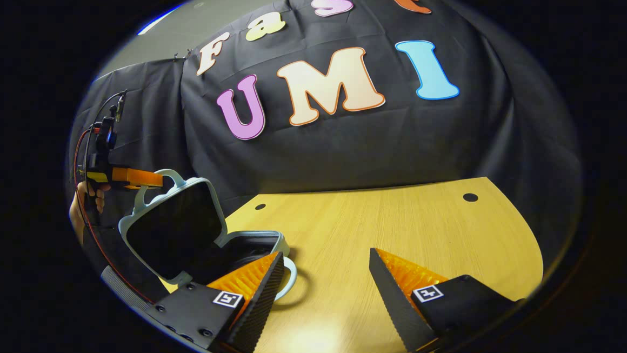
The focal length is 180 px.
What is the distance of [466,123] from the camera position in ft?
1.405

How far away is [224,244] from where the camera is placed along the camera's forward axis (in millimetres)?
449

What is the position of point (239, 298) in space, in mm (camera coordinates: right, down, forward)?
(-42, 74, 64)

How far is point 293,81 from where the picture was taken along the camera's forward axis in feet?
1.924

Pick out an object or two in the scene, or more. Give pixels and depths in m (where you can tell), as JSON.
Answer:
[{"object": "lid", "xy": [172, 223]}, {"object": "suitcase", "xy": [194, 234]}, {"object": "desk", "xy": [388, 223], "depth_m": 0.453}]

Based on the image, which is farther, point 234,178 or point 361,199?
point 234,178

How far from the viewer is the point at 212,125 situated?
2.580 ft

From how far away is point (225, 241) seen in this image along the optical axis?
0.457 metres

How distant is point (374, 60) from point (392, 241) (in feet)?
2.236

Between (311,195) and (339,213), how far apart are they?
8.34 inches

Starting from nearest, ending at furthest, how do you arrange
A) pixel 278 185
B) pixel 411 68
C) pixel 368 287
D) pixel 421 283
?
1. pixel 421 283
2. pixel 368 287
3. pixel 411 68
4. pixel 278 185

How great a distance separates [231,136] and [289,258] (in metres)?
0.684

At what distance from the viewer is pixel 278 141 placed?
70.6 centimetres

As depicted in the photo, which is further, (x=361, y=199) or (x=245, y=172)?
(x=245, y=172)

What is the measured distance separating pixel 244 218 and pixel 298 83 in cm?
67.2

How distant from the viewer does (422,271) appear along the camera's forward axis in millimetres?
85

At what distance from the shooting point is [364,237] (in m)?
0.433

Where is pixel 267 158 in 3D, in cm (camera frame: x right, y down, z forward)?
(-20.9, -9.1, 75.9)
